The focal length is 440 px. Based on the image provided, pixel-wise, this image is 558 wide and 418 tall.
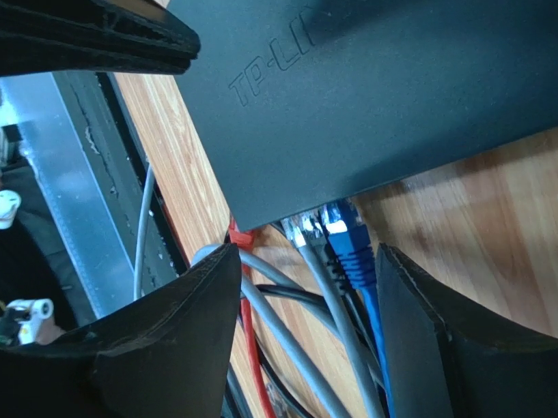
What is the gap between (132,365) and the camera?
0.064 meters

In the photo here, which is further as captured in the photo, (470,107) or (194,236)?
(194,236)

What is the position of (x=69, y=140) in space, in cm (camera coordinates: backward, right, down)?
(-51.3, -23.6, -7.8)

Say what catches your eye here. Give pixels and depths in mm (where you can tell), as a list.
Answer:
- blue plug (344, 232): 153 mm
- red plug (235, 236)

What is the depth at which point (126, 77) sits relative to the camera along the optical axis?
0.321m

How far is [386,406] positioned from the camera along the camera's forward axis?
173 mm

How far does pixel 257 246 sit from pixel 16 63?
17.2 centimetres

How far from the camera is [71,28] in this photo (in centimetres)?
9.5

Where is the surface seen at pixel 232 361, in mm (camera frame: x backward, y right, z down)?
(-356, -36, 122)

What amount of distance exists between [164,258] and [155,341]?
33.1cm

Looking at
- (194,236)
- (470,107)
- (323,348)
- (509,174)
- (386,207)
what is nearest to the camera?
(470,107)

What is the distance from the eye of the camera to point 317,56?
4.85 inches

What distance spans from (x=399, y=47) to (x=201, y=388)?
0.091m

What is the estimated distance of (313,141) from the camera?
0.138m

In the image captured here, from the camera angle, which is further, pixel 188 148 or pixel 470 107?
pixel 188 148

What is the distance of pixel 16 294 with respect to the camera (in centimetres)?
86.4

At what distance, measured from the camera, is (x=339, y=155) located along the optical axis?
130 millimetres

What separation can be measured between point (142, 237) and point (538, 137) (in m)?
0.320
